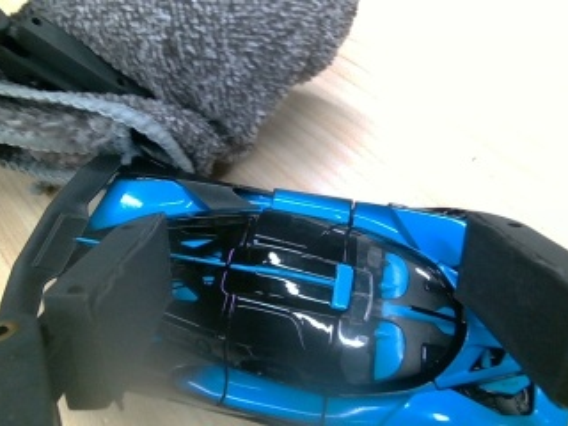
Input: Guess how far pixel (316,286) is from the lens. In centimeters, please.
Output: 9.2 centimeters
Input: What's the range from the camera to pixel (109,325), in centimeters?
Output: 5.9 centimeters
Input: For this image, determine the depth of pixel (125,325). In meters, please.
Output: 0.064 meters
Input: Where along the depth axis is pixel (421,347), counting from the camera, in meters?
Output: 0.094 meters
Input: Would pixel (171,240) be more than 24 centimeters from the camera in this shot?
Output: No
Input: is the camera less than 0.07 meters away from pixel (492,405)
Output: No
